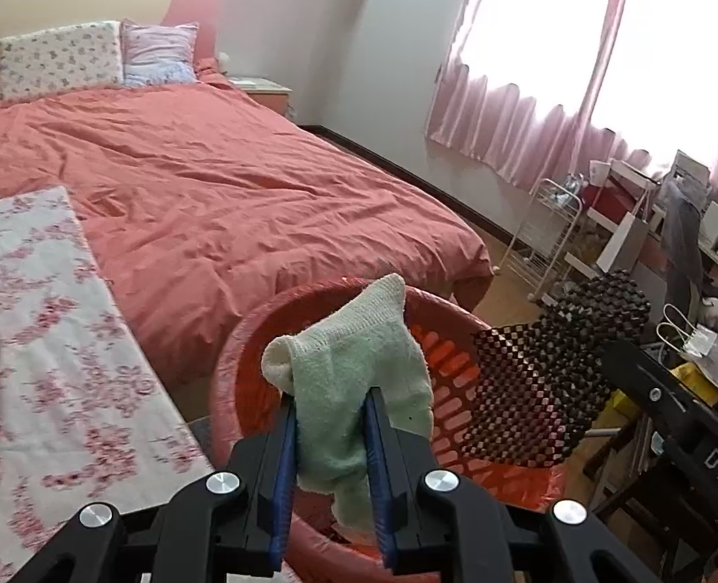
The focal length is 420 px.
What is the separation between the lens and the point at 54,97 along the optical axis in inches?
55.64

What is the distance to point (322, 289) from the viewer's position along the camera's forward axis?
372 millimetres

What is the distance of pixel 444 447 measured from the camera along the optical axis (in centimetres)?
43.8

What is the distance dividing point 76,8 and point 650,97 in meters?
2.939

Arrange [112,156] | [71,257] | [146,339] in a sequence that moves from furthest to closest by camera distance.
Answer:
1. [112,156]
2. [146,339]
3. [71,257]

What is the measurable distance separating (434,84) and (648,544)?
2.668m

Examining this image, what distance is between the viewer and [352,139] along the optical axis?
10.031 ft

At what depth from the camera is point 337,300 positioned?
385 millimetres

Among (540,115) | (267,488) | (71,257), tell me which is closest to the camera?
(267,488)

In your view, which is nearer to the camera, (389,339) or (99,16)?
(389,339)

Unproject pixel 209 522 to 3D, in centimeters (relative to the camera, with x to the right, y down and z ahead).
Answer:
(-2.5, 3.9, 6.1)

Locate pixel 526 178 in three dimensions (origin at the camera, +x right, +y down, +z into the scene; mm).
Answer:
(945, -635, 2173)

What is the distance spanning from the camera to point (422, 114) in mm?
2613

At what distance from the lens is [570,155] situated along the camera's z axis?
1970 mm

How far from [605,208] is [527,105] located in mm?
811

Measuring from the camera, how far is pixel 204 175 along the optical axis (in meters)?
1.095

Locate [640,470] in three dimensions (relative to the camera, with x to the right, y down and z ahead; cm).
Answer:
(64.9, 40.0, 73.6)

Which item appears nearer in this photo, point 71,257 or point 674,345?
point 71,257

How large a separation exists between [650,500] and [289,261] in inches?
38.04

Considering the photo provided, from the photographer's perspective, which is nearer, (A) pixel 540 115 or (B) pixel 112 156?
(B) pixel 112 156

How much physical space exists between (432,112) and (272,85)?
1041 mm

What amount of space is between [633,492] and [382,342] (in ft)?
3.169

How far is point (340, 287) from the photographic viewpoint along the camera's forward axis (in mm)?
381
